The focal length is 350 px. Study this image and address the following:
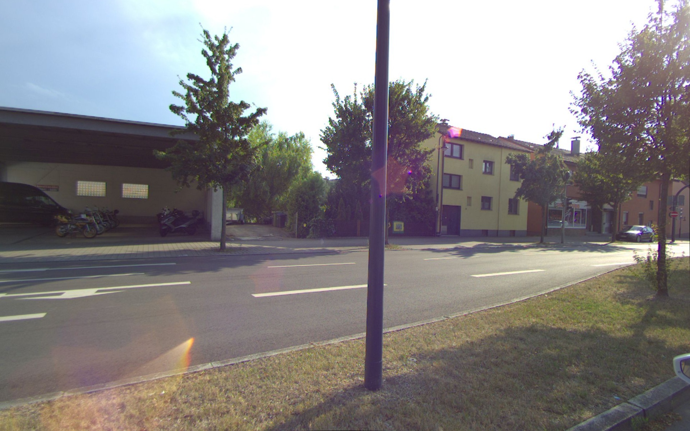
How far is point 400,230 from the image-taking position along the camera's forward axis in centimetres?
2402

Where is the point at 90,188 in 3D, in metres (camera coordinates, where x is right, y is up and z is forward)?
(-22.46, 2.49, 30.90)

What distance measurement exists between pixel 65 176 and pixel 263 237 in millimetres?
23039

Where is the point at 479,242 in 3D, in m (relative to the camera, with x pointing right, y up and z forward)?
(7.84, -1.39, 21.05)

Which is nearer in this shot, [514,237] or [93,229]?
[93,229]

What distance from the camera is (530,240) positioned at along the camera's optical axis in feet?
79.8

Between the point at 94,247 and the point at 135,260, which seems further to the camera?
the point at 94,247

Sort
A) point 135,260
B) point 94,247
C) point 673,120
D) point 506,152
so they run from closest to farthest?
point 673,120
point 135,260
point 94,247
point 506,152

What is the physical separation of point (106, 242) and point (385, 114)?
15715 millimetres

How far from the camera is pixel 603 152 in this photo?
7436mm

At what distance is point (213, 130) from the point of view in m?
13.4

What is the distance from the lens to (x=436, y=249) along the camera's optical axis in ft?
53.8

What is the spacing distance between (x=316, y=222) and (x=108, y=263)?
39.3 ft

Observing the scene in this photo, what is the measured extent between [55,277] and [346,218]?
15.9 metres

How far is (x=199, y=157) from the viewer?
1378 cm

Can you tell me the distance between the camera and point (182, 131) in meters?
16.7

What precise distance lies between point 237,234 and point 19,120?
31.0 ft

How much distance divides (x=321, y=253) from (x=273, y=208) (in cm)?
1290

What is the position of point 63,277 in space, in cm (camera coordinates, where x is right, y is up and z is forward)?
(-630, -126, 783)

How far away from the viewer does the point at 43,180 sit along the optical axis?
2938 cm

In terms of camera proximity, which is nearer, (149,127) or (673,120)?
(673,120)

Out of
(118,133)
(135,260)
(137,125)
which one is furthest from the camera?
(118,133)

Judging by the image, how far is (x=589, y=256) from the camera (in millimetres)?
14345
